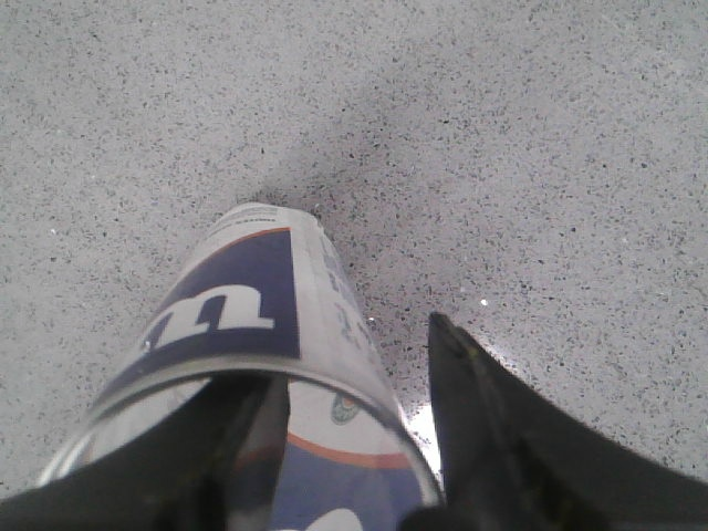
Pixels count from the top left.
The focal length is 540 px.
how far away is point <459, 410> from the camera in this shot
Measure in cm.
about 10.5 centimeters
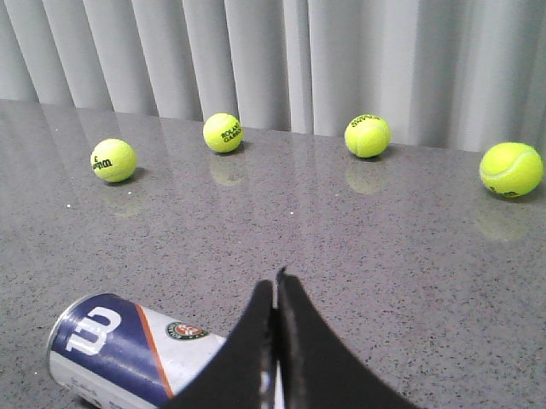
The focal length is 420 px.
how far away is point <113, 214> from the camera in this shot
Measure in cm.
about 58.8 centimeters
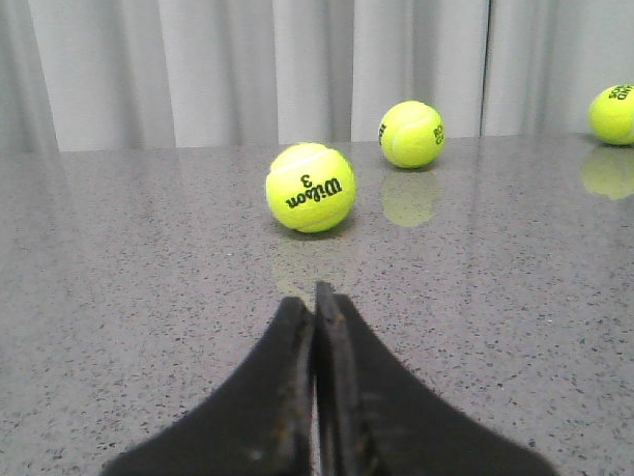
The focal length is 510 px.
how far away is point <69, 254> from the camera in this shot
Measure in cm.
about 39.7 centimeters
